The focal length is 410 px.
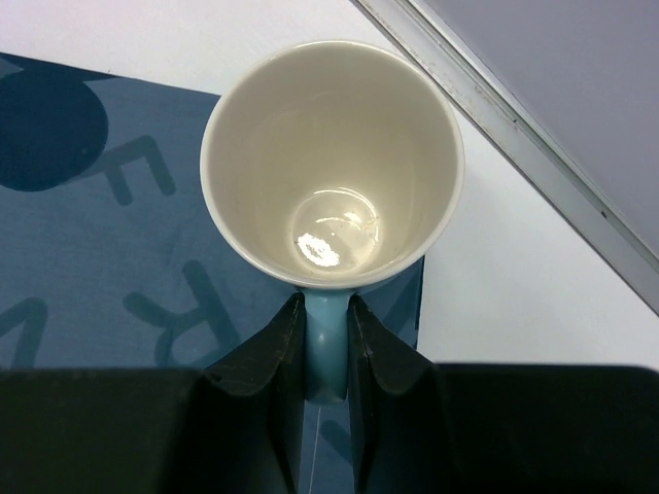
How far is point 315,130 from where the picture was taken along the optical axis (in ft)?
0.493

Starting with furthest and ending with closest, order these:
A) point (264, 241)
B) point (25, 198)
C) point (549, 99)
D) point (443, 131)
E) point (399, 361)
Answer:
1. point (549, 99)
2. point (25, 198)
3. point (264, 241)
4. point (443, 131)
5. point (399, 361)

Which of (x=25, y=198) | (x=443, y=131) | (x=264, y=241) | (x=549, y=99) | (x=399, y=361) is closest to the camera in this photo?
(x=399, y=361)

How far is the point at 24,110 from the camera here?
22.2cm

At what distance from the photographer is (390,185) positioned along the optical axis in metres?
0.156

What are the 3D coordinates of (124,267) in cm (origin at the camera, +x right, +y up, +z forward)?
(-10.7, -1.1, 21.5)

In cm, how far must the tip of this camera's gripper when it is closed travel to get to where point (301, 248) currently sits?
2.8

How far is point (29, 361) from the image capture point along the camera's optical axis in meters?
0.201

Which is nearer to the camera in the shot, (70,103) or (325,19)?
(70,103)

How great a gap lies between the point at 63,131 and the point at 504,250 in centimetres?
26.5

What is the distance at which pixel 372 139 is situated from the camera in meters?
0.150

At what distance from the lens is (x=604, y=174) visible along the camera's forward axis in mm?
255

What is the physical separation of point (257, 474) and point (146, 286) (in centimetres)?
17.4

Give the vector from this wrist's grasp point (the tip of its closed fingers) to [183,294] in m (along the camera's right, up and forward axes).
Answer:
(-0.076, -0.006, 0.067)

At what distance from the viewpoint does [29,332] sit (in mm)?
203

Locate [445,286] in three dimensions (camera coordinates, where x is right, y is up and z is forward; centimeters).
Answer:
(7.0, -2.4, 23.9)

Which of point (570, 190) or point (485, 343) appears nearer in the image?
point (485, 343)

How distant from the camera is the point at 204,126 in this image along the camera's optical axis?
23.4 centimetres

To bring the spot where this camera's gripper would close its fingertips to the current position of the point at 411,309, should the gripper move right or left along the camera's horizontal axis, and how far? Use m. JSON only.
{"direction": "right", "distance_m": 0.049}

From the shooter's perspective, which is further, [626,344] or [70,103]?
[626,344]

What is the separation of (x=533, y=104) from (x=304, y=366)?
23.4 cm

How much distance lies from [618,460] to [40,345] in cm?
24.3

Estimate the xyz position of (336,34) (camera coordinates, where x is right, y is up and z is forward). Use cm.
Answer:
(0.7, 13.5, 25.7)

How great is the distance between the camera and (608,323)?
250mm

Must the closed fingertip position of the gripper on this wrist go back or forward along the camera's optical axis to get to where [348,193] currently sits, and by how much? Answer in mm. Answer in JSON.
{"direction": "forward", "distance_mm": 20}

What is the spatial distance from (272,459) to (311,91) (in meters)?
0.114

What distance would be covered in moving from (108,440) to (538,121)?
29.8 centimetres
